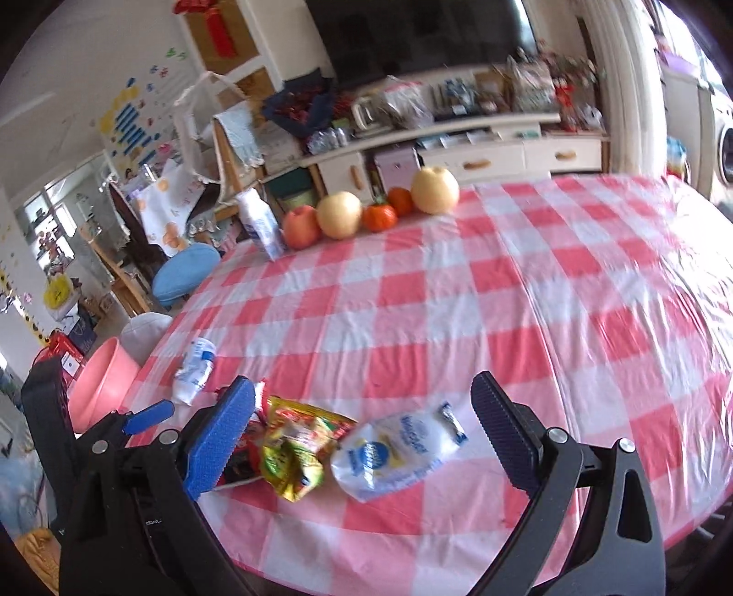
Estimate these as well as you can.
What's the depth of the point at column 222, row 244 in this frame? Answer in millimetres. 1667 millimetres
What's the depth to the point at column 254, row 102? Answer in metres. 1.387 metres
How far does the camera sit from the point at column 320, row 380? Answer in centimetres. 26.2 centimetres
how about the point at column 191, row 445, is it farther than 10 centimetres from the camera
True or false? false
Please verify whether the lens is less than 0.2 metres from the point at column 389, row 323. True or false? false
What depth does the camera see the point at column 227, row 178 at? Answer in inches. 50.0 inches
